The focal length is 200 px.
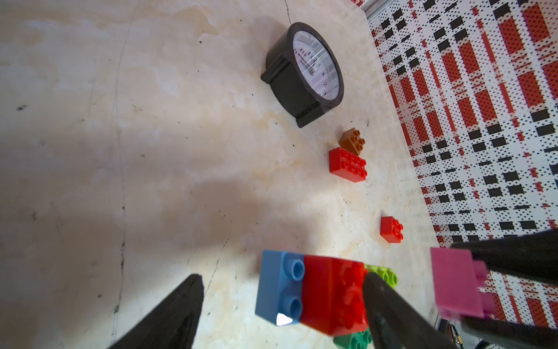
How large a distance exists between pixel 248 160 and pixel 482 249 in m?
0.18

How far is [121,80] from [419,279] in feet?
1.75

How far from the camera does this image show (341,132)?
322 millimetres

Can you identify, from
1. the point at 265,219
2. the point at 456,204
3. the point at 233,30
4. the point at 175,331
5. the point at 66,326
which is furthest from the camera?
the point at 456,204

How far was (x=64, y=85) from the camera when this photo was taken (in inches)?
4.72

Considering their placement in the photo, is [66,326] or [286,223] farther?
[286,223]

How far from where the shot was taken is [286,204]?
0.21 m

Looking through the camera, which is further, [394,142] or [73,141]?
[394,142]

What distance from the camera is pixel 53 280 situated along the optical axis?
10.1 centimetres

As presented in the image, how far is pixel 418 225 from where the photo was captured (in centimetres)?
45.2

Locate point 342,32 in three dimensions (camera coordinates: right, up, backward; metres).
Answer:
(0.130, 0.280, -0.418)

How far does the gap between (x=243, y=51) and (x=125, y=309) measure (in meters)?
0.24

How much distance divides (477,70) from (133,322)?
72.8cm

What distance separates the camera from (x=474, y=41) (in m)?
0.46

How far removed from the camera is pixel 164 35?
0.17 metres

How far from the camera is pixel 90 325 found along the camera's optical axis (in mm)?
106

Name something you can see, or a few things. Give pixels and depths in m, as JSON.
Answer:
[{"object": "red block", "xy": [332, 290], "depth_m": 0.097}]

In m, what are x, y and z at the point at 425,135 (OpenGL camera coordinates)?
(0.411, 0.100, -0.561)
